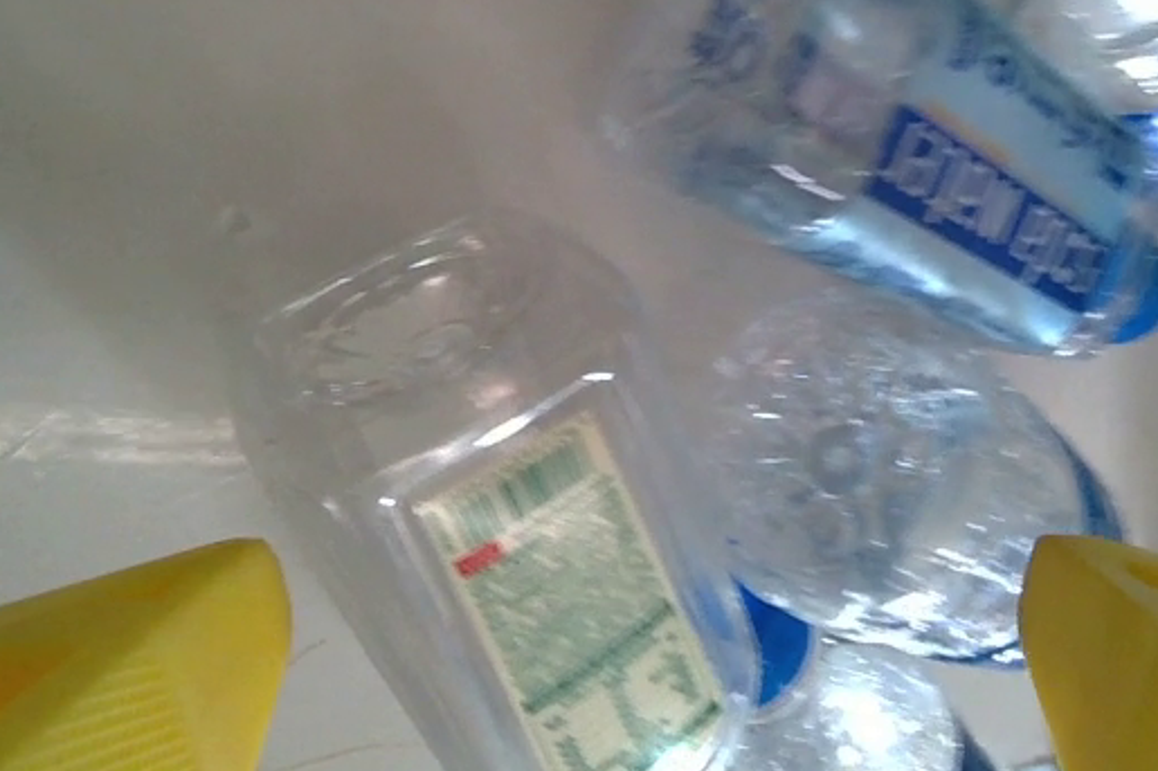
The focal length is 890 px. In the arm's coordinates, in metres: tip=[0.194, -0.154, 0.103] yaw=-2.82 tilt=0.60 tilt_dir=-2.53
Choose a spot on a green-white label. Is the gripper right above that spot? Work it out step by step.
Green-white label: at (513, 538)
Where the gripper would land: (527, 464)
Error right in the image: about -0.003 m
Error up in the image: about -0.010 m
Image right, in the arm's axes = (cos(yaw), sin(yaw)) = (cos(-2.82), sin(-2.82)) = (-0.949, -0.316)
Image up, in the arm's axes = (-sin(yaw), cos(yaw)) = (0.316, -0.949)
Move = error right * image right + error up * image up = -0.003 * (-0.949, -0.316) + (-0.010) * (0.316, -0.949) = (0.000, 0.010) m
Goal = tip + move = (0.194, -0.154) + (0.000, 0.010) = (0.194, -0.144) m
Length of the move = sqrt(0.000^2 + 0.010^2) = 0.010 m
Lined up (within 0.02 m)? 0.010 < 0.02, so yes
